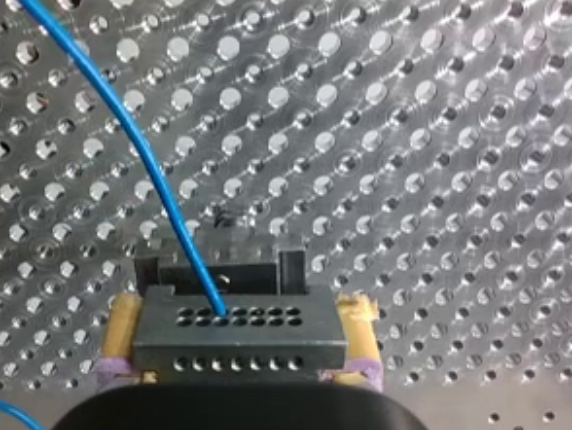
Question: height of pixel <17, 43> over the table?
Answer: 0.000 meters

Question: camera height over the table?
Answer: 0.241 meters

